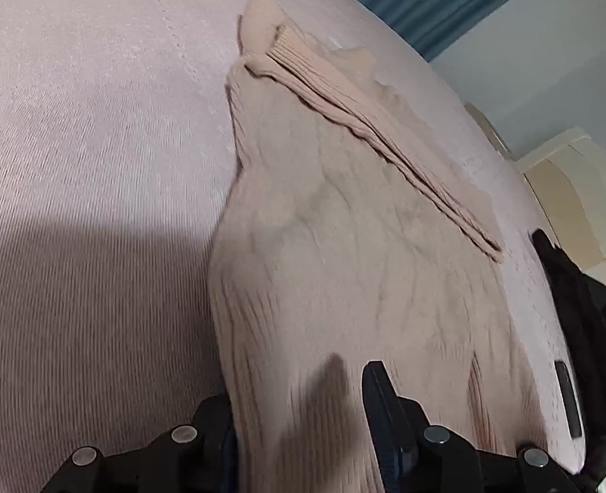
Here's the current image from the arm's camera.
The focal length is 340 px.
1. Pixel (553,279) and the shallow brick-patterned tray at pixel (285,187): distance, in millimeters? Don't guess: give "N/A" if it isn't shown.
N/A
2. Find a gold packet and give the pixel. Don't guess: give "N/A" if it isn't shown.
N/A
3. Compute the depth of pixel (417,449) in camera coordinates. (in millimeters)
68
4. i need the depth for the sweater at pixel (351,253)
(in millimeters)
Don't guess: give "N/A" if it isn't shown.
170
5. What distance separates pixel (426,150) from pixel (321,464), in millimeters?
339
